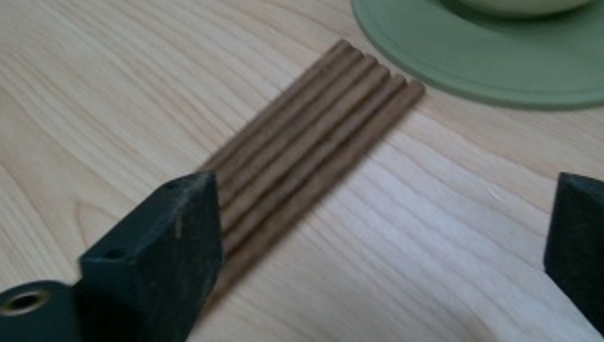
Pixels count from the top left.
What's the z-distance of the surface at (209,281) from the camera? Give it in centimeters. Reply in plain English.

In this image, the depth of the surface at (209,281) is roughly 9.2 cm.

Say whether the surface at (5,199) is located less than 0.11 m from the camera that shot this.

no

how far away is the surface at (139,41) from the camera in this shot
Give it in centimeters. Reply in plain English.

The distance between the lens and the surface at (139,41) is 21.5 cm.

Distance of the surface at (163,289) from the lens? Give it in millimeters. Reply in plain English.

In this image, the depth of the surface at (163,289) is roughly 72 mm.

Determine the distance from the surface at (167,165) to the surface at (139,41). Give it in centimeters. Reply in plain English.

A straight line from the surface at (167,165) to the surface at (139,41) would be 7.9 cm long.

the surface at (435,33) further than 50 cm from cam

no

